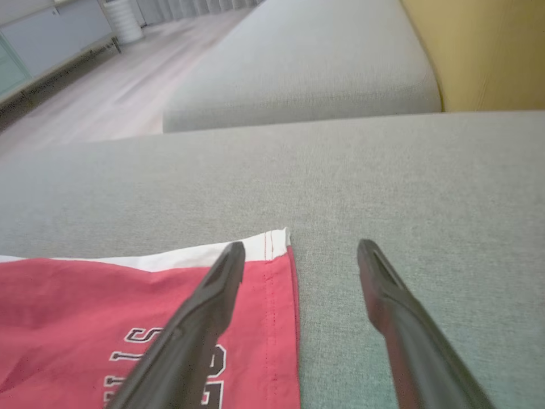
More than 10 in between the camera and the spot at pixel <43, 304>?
no
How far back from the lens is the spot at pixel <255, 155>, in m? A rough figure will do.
around 0.32 m
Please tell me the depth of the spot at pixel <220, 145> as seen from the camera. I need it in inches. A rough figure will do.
around 14 in
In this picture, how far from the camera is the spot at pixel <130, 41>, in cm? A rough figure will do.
around 305 cm
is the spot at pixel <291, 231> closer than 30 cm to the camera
yes
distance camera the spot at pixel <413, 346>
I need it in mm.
around 62 mm
